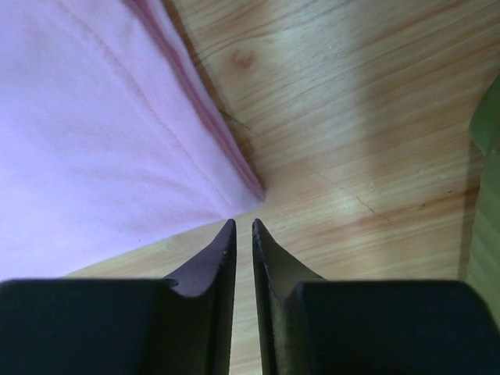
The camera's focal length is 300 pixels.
* **tool tip to the pink cloth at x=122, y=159 along axis (cm):** 2
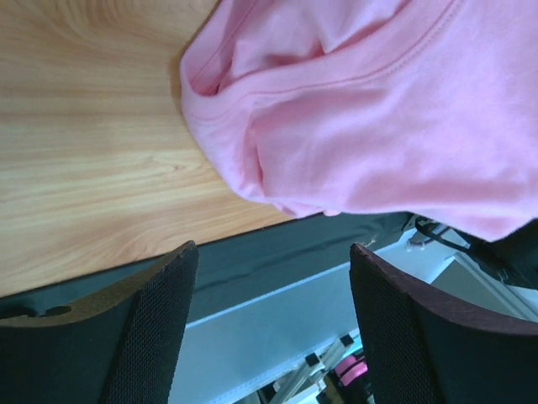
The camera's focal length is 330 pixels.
* **tool tip to the pink cloth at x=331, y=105 along axis (cm):** 7
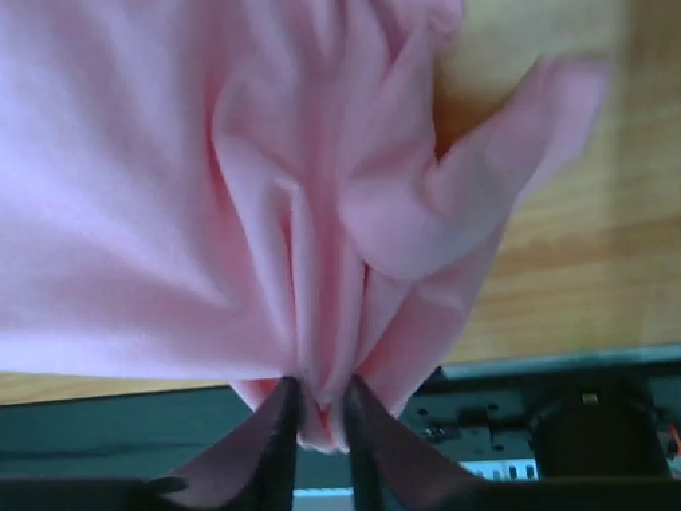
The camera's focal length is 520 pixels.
* **tool tip to the pink cloth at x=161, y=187 along axis (cm):** 9
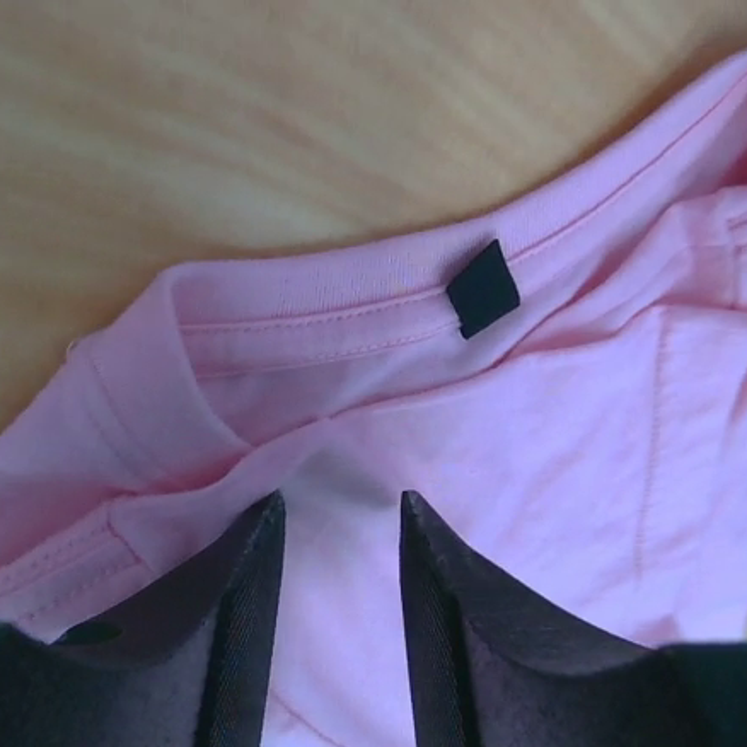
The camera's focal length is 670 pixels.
* **tool tip to the black tag along axis (cm):** 3
